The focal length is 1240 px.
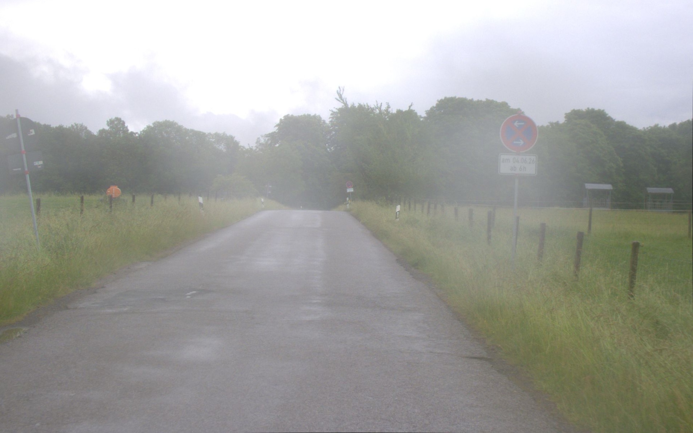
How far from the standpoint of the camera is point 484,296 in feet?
53.5

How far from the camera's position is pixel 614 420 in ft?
28.1

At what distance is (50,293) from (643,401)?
9.69m

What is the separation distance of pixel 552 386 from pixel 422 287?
8.69 meters

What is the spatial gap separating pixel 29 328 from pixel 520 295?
5.52 m

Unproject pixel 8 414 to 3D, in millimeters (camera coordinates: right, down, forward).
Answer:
(-2299, 1374, 8474)

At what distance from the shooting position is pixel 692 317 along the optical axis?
11701 mm

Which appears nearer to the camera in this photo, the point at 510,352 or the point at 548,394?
the point at 548,394

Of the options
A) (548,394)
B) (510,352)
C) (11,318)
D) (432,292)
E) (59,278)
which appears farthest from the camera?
(432,292)

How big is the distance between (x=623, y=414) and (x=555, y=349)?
337 centimetres

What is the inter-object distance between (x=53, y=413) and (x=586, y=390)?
13.6 ft

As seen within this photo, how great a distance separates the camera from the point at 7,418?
27.2ft

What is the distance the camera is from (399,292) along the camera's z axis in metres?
18.3

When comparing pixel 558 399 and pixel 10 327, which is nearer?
pixel 558 399

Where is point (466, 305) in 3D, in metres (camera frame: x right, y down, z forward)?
(1.72, 1.29, 17.32)

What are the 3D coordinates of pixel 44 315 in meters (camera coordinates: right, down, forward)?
(-3.59, 1.23, 14.80)

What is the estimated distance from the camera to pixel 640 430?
821 cm

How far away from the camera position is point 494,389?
10.1 m

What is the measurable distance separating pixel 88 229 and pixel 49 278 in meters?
9.66

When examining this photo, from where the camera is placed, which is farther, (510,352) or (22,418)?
(510,352)

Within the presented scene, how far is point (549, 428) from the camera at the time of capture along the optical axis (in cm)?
859

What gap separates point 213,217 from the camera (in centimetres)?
3849

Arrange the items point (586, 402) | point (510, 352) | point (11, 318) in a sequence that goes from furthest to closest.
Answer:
point (11, 318) → point (510, 352) → point (586, 402)
